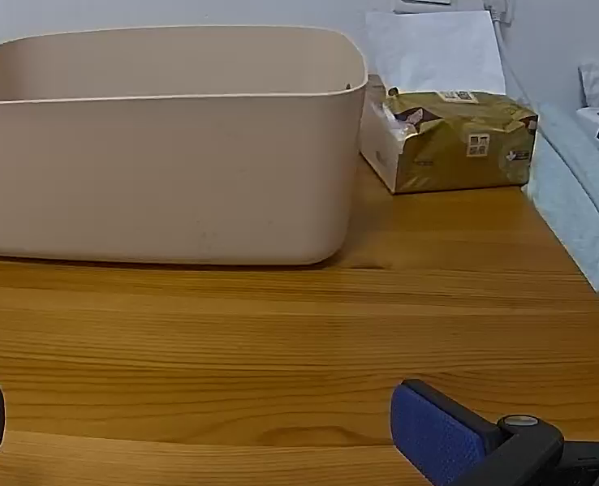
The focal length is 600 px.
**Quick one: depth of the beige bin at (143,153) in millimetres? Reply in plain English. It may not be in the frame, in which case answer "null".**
The z-distance from the camera to the beige bin at (143,153) is 320mm.

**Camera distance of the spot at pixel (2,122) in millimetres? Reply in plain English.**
The camera depth at the spot at pixel (2,122) is 305mm.

